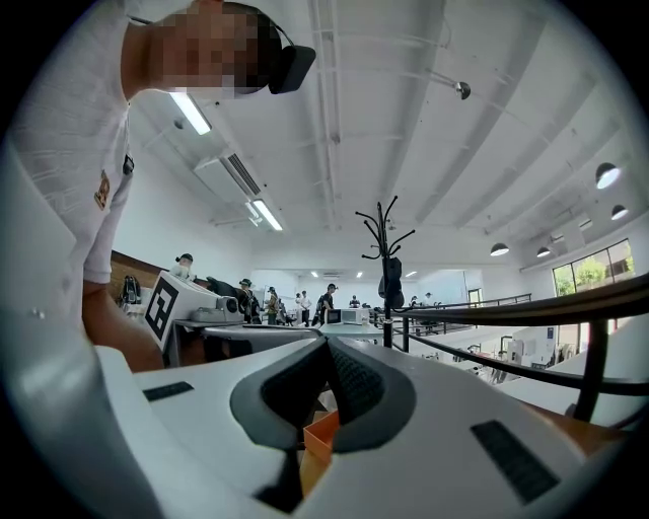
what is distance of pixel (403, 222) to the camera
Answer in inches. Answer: 179.5 in.
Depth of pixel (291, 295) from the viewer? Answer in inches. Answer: 201.7 in.
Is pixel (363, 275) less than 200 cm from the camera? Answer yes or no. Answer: No.
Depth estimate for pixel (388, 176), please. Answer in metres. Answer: 3.115 m.
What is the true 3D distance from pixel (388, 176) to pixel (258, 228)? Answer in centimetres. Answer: 403.2 cm.
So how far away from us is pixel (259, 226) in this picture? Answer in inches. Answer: 174.6 in.
